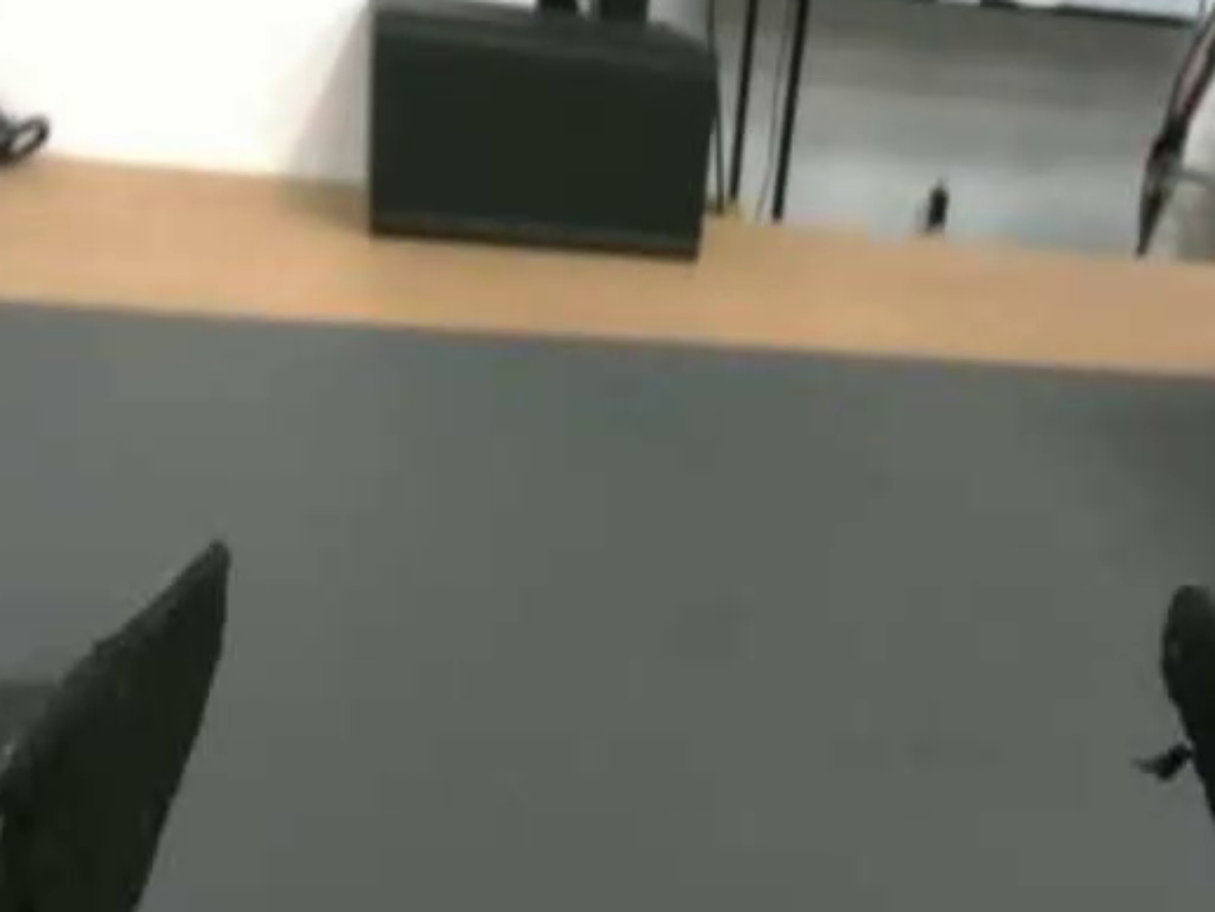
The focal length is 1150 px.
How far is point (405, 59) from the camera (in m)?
0.63
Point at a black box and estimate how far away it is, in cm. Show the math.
Location: (522, 125)
Edge pixels: (373, 110), (710, 135)
Apparent span = sqrt((710 - 373)**2 + (135 - 110)**2) = 338 px
Actual span ~ 19.6 cm
Depth = focal length * actual span / apparent span = 1150 * 19.6 / 338 = 66.7 cm
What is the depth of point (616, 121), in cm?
66.1
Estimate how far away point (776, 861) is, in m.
0.28
